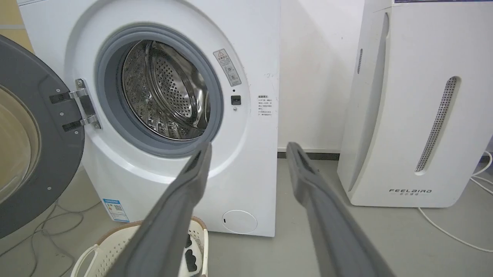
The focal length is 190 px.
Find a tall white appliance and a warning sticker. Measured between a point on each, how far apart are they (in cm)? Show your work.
Tall white appliance: pixel (408, 115), depth ≈ 51.5 cm
Warning sticker: pixel (227, 67), depth ≈ 40.6 cm
Gap in the image plane ≈ 50.2 cm
Depth gap = 51.5 - 40.6 = 10.9 cm
Straight-line distance = √(gap in the image plane² + depth gap²) = √(50.2² + 10.9²) = 51.4 cm
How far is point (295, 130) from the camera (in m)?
0.962
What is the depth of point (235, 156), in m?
0.485
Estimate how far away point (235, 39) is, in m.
0.366
